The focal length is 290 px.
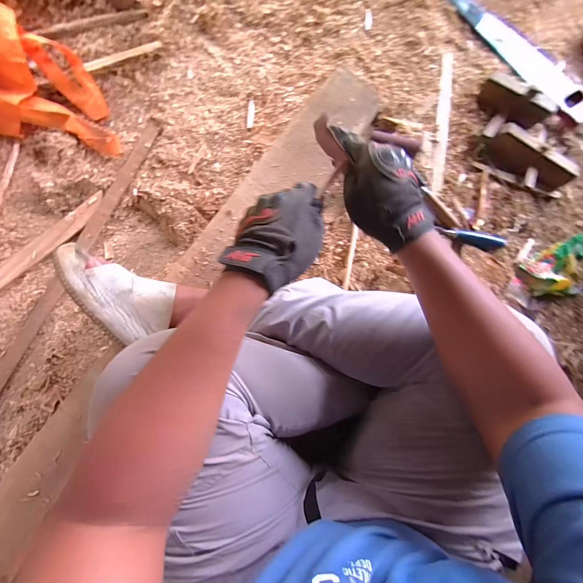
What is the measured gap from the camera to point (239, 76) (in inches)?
25.18

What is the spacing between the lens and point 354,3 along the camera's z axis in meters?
0.649

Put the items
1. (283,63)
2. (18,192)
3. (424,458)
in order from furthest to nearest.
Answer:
(283,63)
(18,192)
(424,458)

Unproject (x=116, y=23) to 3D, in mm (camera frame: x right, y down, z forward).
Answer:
(-367, -563, 604)

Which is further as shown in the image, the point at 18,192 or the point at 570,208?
the point at 570,208

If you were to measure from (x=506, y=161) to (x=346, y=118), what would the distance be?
378mm

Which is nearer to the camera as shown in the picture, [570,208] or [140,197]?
[140,197]

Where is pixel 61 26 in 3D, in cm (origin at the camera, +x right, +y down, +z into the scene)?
(-46.0, -53.1, 57.5)

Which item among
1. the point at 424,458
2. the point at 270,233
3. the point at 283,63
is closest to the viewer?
the point at 270,233

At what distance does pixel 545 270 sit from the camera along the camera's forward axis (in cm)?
60.7

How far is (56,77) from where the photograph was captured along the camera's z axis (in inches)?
22.33

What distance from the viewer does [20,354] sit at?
530 mm

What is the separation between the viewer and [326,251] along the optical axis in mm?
584

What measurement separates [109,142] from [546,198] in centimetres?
95.3

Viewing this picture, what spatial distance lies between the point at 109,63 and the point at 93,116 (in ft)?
0.363

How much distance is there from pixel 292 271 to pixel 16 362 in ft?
1.905

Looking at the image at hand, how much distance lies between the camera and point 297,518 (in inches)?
14.60

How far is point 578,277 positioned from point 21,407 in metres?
1.126

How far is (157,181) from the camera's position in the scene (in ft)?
1.939

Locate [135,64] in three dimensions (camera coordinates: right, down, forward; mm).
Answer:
(-328, -479, 606)

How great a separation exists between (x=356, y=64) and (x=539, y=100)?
1.276ft

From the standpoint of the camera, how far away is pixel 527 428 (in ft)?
0.905

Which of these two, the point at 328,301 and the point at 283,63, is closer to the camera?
the point at 328,301
